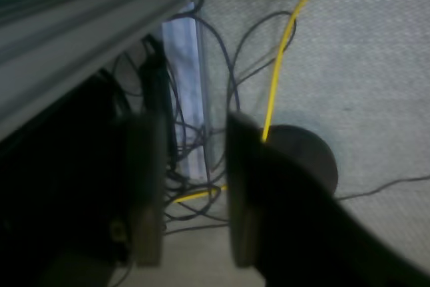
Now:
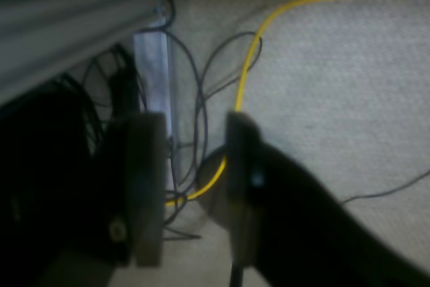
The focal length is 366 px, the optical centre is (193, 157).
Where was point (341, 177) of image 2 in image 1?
[382, 160]
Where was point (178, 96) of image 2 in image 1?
[209, 83]
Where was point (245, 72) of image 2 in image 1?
[281, 54]
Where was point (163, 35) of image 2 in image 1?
[192, 20]
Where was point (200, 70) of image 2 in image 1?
[231, 54]
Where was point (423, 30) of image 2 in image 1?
out of view
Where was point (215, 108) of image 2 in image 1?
[248, 93]
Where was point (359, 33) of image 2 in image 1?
[405, 6]
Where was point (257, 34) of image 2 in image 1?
[293, 13]
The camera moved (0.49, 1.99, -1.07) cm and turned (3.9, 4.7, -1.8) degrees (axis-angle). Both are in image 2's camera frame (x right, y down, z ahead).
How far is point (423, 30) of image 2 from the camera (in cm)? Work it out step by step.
In image 1: out of view, so can't triangulate
Depth ≈ 49.0 cm
